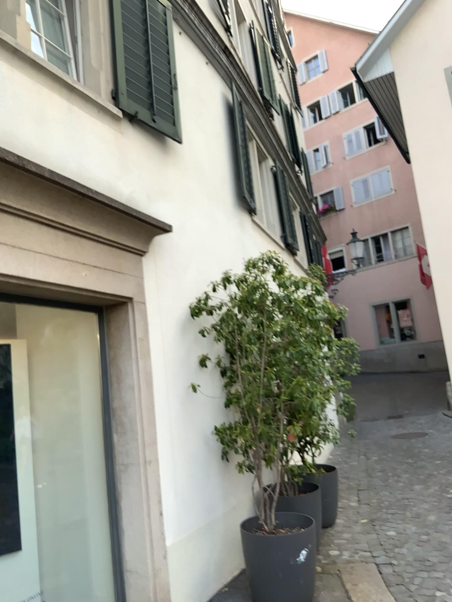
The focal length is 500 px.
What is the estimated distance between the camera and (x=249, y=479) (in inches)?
181

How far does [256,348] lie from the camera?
3932 millimetres

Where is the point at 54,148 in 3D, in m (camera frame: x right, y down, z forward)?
(-1.03, -0.90, 3.01)

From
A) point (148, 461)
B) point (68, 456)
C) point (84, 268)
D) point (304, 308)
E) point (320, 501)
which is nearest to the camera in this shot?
point (84, 268)

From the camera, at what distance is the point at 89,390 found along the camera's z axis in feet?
11.8

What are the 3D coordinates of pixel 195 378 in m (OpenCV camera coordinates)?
(-0.26, 0.65, 4.11)

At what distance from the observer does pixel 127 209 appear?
3387mm

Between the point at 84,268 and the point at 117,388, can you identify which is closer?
the point at 84,268

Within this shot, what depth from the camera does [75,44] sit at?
3764mm

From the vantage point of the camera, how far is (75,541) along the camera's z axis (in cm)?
351

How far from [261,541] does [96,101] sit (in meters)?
3.24

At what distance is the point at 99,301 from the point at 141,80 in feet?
6.21

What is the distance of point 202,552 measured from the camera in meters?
3.74

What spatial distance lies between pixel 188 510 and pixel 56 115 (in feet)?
9.30

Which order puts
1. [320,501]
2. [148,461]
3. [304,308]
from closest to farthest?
[148,461], [304,308], [320,501]

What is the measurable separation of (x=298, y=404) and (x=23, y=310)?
7.32 feet

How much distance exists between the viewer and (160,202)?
13.3ft

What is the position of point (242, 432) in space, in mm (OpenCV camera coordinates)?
(120, 1032, 3904)

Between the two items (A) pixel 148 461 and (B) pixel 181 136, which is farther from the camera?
(B) pixel 181 136

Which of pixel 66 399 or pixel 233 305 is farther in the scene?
pixel 233 305

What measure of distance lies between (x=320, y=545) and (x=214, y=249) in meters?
2.85

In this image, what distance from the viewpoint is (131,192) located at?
362cm

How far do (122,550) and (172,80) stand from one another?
376 centimetres
